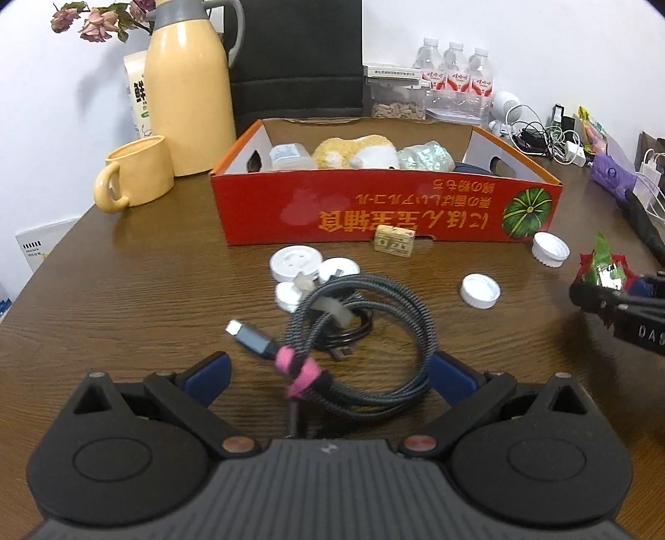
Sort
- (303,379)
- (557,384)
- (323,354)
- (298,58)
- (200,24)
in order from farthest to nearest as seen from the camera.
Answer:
1. (298,58)
2. (200,24)
3. (323,354)
4. (303,379)
5. (557,384)

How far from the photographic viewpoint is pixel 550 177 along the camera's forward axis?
9.70 inches

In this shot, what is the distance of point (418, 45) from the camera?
525 millimetres

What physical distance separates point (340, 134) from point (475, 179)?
249 millimetres

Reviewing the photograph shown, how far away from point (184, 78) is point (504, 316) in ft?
1.567

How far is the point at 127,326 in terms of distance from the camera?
0.201 meters

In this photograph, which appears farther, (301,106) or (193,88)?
(301,106)

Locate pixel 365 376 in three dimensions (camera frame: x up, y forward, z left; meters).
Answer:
(-0.058, 0.173, -0.020)

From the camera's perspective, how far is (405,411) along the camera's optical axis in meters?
0.155

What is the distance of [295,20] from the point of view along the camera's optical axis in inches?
16.13

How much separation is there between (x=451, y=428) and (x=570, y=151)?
835mm

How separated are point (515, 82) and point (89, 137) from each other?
1.104 m

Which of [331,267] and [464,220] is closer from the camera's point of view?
[331,267]

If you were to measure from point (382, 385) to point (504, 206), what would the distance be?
0.648 ft

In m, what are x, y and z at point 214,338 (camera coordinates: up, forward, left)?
(-0.041, 0.194, 0.078)

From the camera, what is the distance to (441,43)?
0.520 metres

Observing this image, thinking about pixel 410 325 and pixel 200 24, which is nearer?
pixel 410 325

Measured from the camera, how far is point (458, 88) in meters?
0.546

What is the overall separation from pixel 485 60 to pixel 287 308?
710mm

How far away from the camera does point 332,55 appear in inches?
17.84

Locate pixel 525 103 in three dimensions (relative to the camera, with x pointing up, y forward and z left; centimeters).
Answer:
(45.6, 60.0, -51.2)

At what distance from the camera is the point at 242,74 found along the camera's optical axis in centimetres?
46.8

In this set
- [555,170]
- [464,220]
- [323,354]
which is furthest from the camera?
[555,170]
